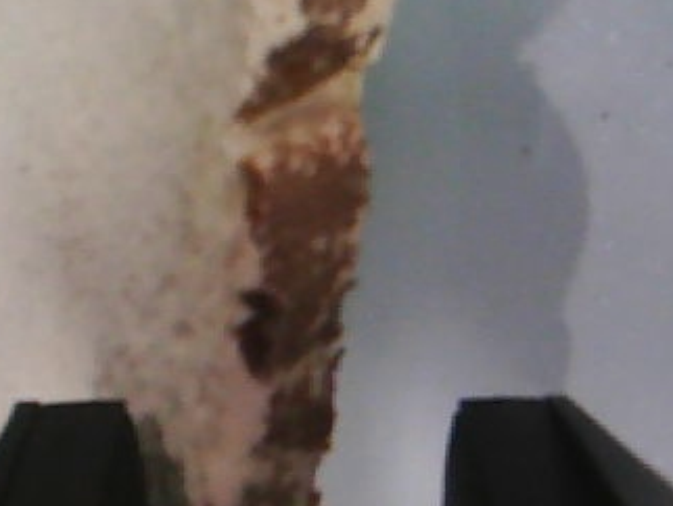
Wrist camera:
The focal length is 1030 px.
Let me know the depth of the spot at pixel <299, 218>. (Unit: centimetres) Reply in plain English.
It's 11.2 cm away.

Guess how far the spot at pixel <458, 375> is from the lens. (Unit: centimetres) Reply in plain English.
Roughly 15.9 cm.

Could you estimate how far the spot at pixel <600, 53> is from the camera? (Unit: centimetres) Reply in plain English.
I'd say 14.1 cm.

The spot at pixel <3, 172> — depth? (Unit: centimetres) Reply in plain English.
It's 15.9 cm away.

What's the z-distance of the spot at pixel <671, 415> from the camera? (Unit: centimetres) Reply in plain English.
Roughly 14.3 cm.

